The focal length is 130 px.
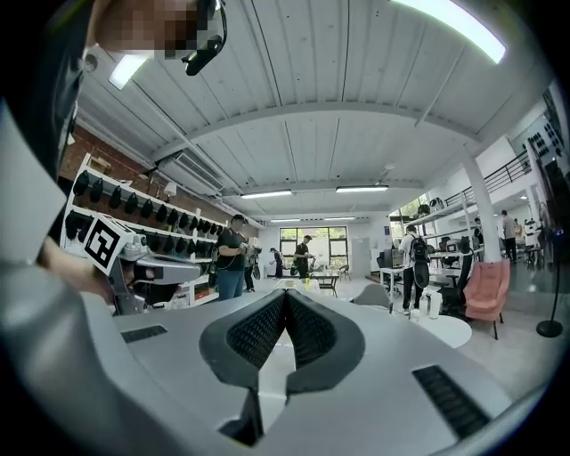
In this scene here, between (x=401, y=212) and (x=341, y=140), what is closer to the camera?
(x=341, y=140)

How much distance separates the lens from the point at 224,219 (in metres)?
4.277

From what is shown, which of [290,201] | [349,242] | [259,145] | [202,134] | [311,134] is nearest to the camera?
[202,134]

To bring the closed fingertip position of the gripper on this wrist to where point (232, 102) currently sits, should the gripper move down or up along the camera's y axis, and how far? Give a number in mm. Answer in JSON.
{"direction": "up", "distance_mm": 1533}

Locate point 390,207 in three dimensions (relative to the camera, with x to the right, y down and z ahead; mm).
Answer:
(3873, -635, 4246)

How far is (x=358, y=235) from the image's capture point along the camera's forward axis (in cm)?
523.4

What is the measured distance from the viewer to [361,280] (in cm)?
478.8

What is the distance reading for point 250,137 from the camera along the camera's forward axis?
1858 millimetres

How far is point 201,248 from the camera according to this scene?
2.419 metres

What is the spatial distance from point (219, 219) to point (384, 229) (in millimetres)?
6398

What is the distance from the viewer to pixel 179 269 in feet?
0.559

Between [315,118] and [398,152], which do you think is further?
[398,152]

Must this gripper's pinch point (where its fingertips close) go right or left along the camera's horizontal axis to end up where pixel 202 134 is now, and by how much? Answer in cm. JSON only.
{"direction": "left", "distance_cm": 114.3}

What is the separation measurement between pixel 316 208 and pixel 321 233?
1052 millimetres

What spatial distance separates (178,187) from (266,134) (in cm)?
229.8

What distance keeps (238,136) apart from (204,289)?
10.417 ft

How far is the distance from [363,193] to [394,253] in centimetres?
188.6

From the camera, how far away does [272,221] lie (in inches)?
208.08

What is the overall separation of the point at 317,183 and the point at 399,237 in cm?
485.5

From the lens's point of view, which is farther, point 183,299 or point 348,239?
point 348,239

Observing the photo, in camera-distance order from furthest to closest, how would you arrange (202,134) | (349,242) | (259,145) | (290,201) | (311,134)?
(349,242)
(290,201)
(259,145)
(311,134)
(202,134)

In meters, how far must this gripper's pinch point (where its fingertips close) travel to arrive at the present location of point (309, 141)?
2.317

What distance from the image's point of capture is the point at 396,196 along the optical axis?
11.623 ft

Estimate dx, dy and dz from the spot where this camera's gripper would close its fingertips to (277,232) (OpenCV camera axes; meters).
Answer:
(-0.318, 0.288, 5.195)

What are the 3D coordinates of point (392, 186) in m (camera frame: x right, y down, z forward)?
(2.619, -0.926, 2.755)

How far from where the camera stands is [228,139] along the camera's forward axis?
6.088 ft

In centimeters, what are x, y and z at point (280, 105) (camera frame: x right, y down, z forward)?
(-6.7, -144.2, 132.9)
